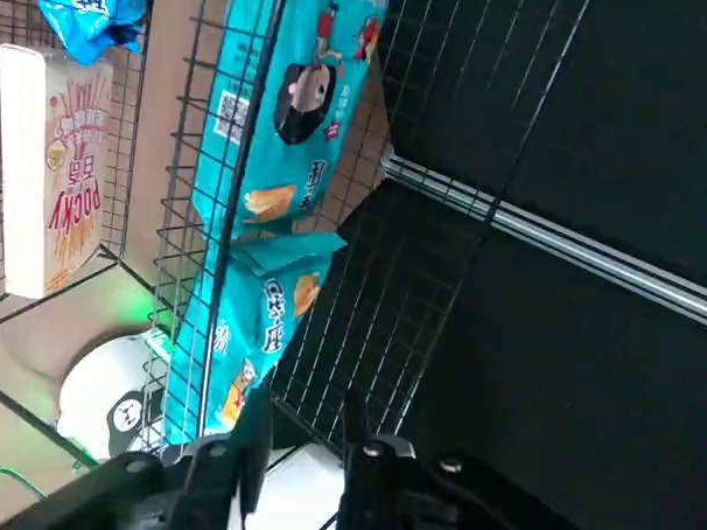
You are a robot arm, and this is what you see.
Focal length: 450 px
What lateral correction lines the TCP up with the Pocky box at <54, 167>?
Left 0.165 meters.

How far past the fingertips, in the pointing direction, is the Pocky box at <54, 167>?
0.131 meters.

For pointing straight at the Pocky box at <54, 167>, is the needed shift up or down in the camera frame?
Up.

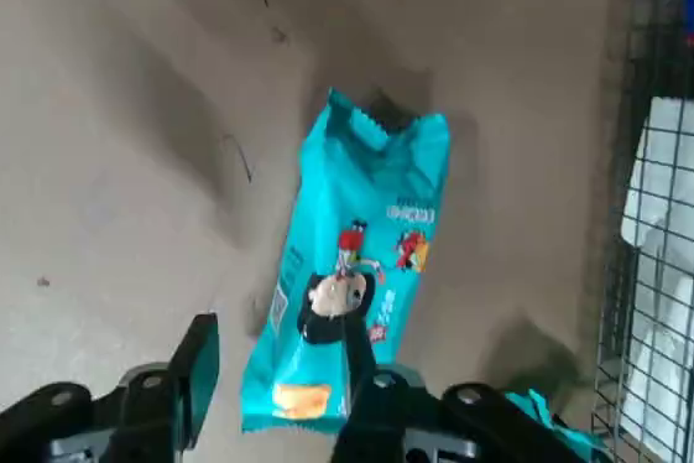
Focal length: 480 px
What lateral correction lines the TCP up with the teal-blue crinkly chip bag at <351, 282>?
Right 0.023 meters.

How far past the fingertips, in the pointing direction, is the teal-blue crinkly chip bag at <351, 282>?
0.011 meters.

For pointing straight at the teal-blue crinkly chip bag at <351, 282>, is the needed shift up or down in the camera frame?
Up.

